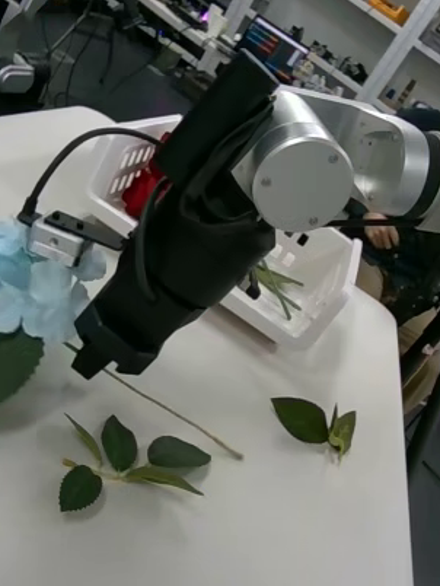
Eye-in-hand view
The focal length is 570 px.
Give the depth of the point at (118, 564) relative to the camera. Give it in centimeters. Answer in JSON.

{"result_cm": 38.7}

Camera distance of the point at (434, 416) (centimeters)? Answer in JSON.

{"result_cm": 120.3}

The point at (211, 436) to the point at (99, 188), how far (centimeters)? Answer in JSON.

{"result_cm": 38.3}

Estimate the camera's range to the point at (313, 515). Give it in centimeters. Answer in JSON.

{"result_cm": 52.9}

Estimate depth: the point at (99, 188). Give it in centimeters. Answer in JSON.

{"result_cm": 76.3}

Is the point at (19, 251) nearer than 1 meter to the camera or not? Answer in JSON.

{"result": true}

